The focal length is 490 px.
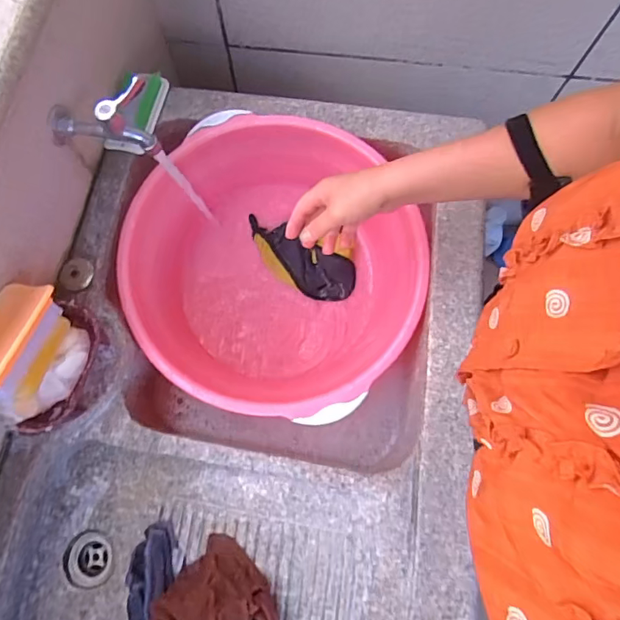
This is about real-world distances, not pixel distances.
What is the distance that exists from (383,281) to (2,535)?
0.62 m

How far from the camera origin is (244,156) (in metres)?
0.77

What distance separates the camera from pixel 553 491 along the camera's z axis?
26.4 cm

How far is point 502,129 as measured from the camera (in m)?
0.48

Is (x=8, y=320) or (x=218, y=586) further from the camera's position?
(x=218, y=586)

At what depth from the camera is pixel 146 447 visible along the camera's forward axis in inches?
25.16

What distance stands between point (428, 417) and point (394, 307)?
0.693ft

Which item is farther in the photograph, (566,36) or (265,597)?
(566,36)

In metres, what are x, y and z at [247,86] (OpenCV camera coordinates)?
(-0.128, -0.461, 0.944)

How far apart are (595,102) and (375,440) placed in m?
0.53

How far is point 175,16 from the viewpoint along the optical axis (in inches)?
31.44

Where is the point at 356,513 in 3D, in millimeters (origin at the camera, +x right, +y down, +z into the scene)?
(53, 234, 612)

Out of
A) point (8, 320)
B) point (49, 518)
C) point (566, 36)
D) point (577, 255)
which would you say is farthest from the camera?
point (566, 36)

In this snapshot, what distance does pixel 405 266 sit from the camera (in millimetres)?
780

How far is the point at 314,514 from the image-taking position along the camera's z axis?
621 millimetres

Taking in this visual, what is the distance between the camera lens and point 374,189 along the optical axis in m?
0.52

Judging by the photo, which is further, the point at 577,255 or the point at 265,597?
the point at 265,597

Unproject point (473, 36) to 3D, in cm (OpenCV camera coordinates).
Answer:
(27.6, -46.7, 79.3)

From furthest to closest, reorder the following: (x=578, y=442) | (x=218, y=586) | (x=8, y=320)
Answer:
(x=218, y=586)
(x=8, y=320)
(x=578, y=442)

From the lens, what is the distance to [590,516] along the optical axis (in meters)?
0.24

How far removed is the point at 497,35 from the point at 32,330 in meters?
0.83

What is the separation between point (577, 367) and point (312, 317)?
58.6 cm

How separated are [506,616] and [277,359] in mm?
528
